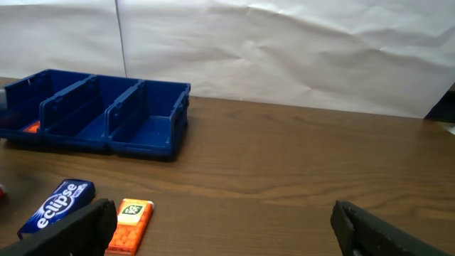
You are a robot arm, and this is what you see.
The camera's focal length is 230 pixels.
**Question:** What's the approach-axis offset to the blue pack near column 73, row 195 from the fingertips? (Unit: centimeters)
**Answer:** about 13 centimeters

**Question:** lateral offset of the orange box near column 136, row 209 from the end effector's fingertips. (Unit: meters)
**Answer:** left 0.11 meters

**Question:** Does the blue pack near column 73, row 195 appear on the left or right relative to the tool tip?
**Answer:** left

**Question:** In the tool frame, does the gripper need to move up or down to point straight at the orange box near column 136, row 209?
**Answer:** down

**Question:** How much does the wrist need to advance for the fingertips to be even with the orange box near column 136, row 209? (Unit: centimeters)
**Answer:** about 12 centimeters

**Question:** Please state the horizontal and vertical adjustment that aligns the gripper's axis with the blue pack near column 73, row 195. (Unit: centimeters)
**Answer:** left 18 centimeters / down 12 centimeters

